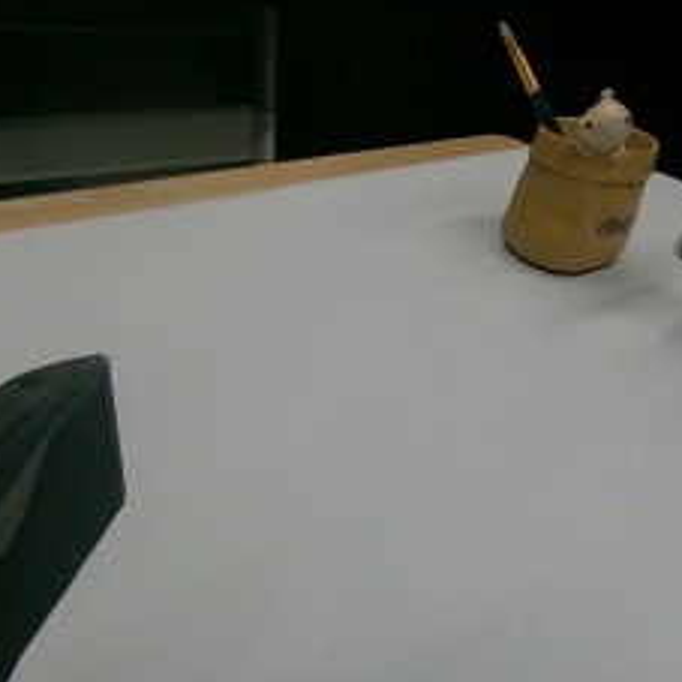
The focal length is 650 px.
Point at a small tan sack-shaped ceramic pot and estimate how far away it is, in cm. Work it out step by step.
Position in the image: (578, 190)
Edge pixels: (522, 175), (635, 215)
Apparent size = sqrt((635 - 522)^2 + (215 - 175)^2) = 120 px
Real size: about 7.3 cm
Distance = focal length * real size / apparent size = 650 * 7.3 / 120 = 39.5 cm
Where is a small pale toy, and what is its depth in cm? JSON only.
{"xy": [605, 121], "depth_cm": 34.7}
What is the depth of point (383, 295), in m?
0.360
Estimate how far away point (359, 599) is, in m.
0.199
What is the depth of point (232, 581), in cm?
20.0
